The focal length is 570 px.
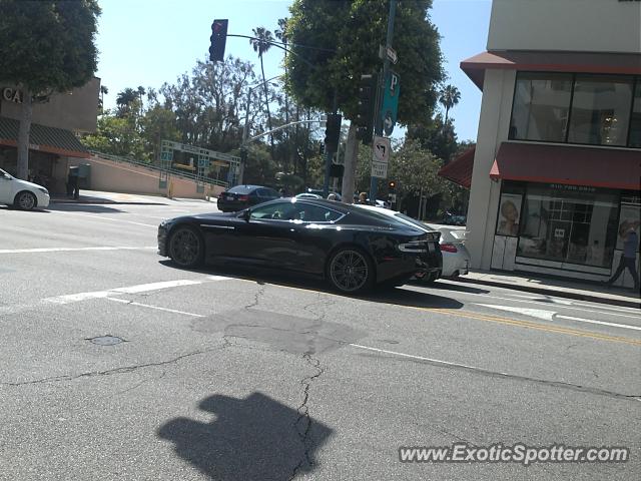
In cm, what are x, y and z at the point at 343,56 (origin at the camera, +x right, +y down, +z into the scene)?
(82, -668, 2089)

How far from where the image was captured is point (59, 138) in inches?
1216

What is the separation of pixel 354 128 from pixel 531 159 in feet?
28.3

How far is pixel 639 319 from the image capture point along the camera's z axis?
1050 centimetres

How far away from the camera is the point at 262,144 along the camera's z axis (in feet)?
250

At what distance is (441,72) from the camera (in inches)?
878

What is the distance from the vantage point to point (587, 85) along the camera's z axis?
16547 millimetres

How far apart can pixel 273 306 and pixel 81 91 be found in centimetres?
2932

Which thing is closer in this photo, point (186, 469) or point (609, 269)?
point (186, 469)

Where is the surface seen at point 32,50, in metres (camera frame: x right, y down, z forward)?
(-11.96, -7.88, 23.86)

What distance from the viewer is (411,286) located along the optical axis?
11375 millimetres

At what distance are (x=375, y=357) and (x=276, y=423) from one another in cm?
196

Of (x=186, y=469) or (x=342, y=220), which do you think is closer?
(x=186, y=469)

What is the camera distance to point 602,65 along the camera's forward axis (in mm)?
15773

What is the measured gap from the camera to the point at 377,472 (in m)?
3.50

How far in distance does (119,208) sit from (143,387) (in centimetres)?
2251

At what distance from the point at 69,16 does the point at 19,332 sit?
23.7 m

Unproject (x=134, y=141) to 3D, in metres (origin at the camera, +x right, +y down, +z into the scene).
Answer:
(-20.49, -10.88, 63.38)

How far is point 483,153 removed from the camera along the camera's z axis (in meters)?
17.3

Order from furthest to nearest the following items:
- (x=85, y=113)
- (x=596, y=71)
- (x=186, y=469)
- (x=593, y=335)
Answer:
(x=85, y=113), (x=596, y=71), (x=593, y=335), (x=186, y=469)

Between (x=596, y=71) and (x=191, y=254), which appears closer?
(x=191, y=254)

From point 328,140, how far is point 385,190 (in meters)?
47.1

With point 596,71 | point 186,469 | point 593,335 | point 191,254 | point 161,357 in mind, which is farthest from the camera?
point 596,71
